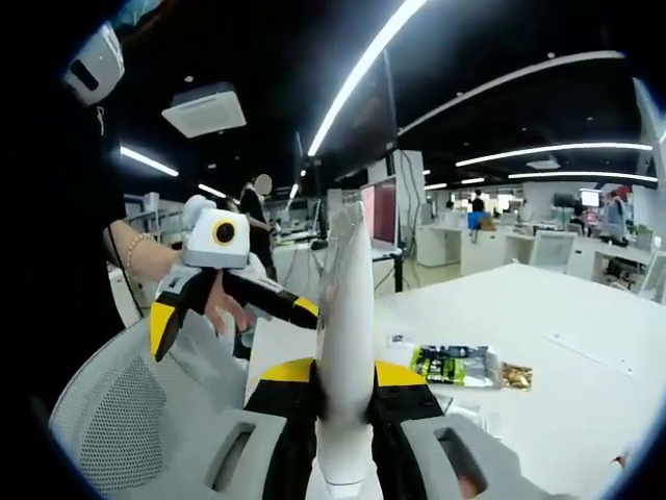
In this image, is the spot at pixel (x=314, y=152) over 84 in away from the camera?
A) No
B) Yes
B)
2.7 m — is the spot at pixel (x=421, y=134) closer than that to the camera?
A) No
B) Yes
A)
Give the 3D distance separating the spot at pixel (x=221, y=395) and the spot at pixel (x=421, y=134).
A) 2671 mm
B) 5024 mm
B)
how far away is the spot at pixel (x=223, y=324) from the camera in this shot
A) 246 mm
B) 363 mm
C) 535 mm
A)
